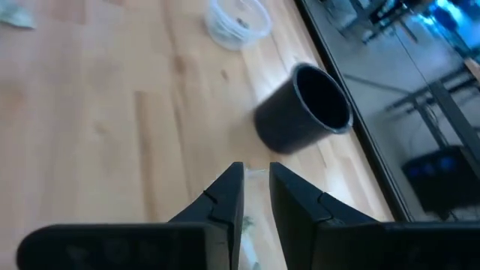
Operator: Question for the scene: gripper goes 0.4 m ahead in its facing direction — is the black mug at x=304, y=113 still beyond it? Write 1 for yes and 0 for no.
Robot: 0
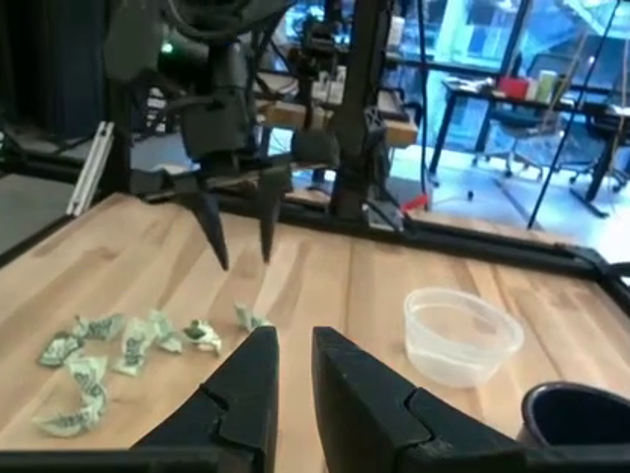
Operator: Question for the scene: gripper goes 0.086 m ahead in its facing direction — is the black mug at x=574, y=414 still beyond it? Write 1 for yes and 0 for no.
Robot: 1
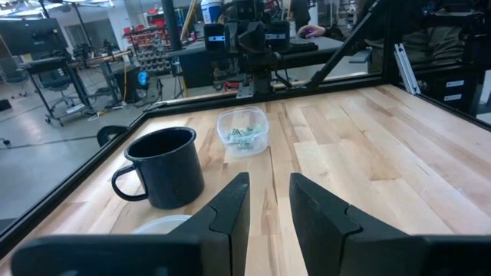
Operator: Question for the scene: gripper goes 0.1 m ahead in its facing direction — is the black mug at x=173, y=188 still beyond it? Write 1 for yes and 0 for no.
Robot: 1
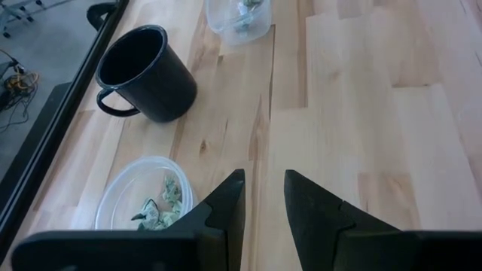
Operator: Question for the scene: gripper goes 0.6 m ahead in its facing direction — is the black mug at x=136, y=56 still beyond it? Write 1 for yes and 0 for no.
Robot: 0
